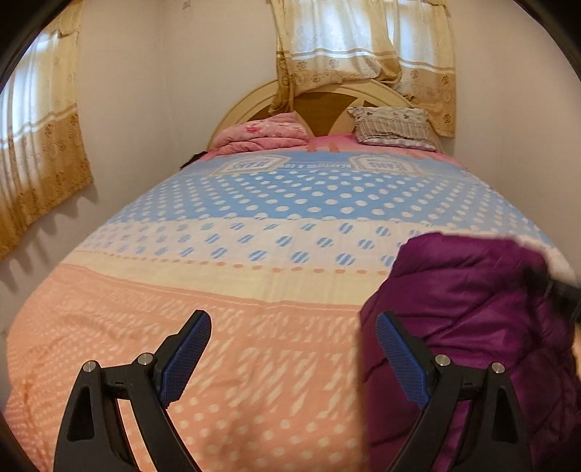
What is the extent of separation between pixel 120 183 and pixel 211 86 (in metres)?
1.11

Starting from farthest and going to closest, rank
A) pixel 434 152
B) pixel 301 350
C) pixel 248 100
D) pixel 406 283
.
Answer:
pixel 248 100, pixel 434 152, pixel 301 350, pixel 406 283

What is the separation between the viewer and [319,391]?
18.7cm

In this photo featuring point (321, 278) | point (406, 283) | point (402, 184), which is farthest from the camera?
point (402, 184)

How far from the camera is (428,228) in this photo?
1.378 feet

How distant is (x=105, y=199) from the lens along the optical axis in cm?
121.6

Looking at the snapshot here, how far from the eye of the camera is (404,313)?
15.0 centimetres

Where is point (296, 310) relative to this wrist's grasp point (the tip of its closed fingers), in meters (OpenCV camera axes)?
(0.005, 0.043, 0.149)

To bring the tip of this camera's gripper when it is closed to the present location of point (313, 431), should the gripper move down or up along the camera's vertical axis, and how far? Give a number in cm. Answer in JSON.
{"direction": "down", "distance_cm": 12.7}

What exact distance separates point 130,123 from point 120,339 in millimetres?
1934

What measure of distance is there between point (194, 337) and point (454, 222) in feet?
1.85

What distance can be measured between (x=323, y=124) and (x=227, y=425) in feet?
5.81

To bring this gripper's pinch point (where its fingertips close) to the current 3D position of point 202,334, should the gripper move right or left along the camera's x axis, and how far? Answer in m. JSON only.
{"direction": "left", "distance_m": 0.042}

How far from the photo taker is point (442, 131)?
1.27m

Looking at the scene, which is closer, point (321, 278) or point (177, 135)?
point (321, 278)

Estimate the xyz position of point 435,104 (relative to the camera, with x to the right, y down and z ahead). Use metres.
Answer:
(1.121, -1.142, 1.206)

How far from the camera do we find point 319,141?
1.34 meters

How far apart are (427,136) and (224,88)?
1.63 metres

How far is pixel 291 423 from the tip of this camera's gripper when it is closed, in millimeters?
128

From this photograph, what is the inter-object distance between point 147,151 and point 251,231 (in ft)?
6.13

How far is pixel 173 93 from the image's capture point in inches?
59.19

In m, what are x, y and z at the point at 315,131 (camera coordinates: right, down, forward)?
(0.174, -0.912, 1.539)

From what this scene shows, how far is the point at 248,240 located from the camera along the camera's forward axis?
419 millimetres

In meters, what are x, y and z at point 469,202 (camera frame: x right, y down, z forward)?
(0.550, -0.148, 0.525)

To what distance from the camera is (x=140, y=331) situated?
9.77 inches

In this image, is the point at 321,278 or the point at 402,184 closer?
the point at 321,278

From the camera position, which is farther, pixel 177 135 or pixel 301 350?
pixel 177 135
